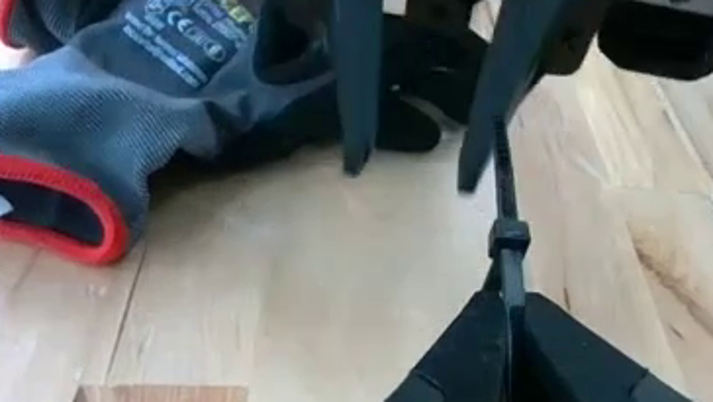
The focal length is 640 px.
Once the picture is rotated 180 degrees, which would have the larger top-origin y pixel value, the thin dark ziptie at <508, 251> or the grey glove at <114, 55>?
the grey glove
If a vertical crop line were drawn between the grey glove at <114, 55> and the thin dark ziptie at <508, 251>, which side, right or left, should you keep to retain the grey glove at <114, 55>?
left
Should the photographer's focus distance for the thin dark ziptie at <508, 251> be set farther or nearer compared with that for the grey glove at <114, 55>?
nearer
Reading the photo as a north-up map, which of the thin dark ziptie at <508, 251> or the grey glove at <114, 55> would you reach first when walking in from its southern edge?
the thin dark ziptie
